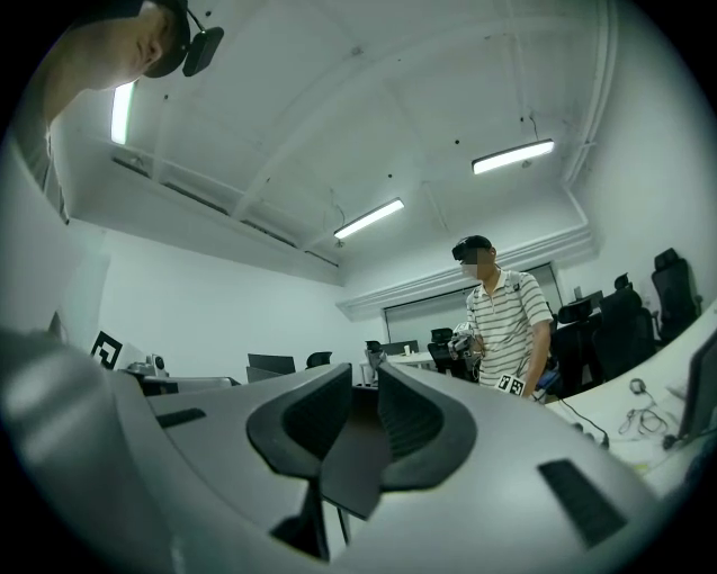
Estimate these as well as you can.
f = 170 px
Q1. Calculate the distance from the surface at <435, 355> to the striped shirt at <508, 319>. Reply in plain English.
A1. 154 cm or so.

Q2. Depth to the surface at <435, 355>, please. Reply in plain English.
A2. 206 cm from the camera.

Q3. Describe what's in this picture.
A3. A fisheye view past a gripper's dark jaws shows a white-walled room with desks, black chairs and strip lights, a person in a striped shirt standing on the right, and another person's face at the top left.

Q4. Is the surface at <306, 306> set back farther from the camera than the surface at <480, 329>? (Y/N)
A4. Y

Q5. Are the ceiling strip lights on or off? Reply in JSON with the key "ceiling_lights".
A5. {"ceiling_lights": "on"}

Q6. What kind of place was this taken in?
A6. It's an indoor office or lab-type room with white walls, desks and black office chairs.

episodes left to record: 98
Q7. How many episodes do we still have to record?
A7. There are 98 episodes left to record.

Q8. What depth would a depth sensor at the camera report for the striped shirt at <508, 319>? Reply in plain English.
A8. It's 73 cm away.

